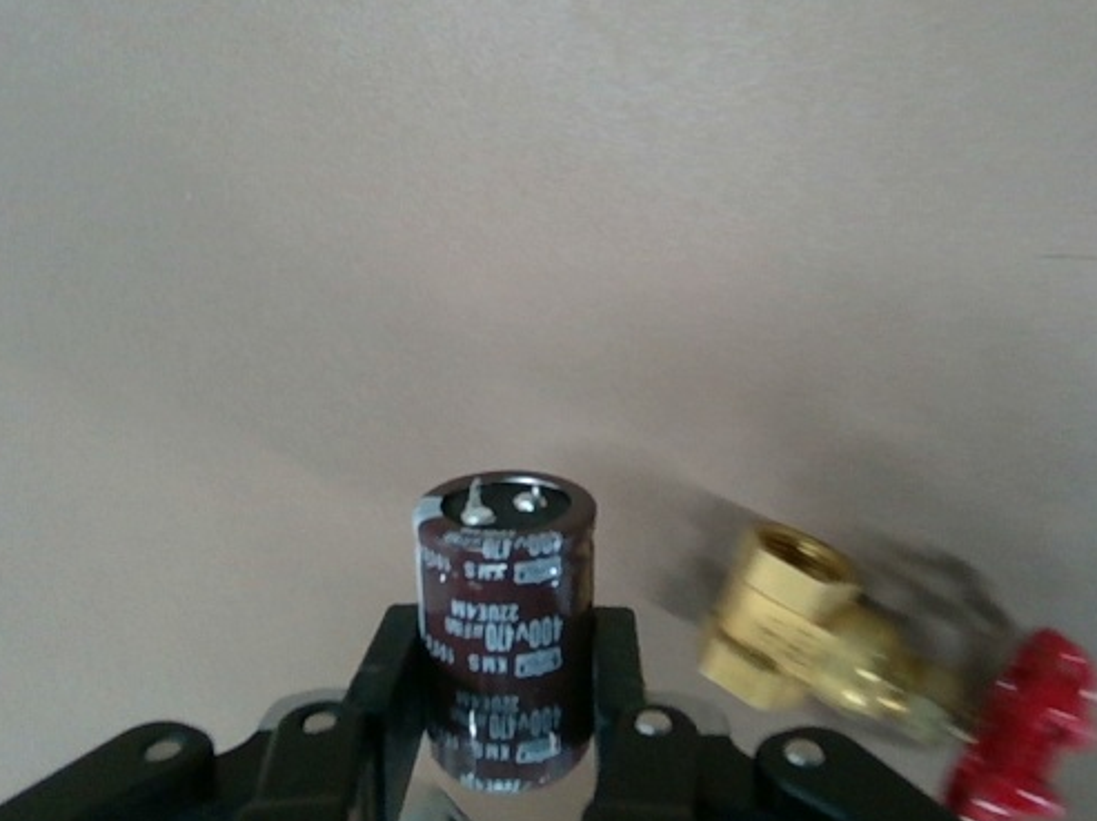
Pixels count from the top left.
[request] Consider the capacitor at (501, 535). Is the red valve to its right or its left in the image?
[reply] right
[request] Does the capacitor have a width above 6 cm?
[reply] no
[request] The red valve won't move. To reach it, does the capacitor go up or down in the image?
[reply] down
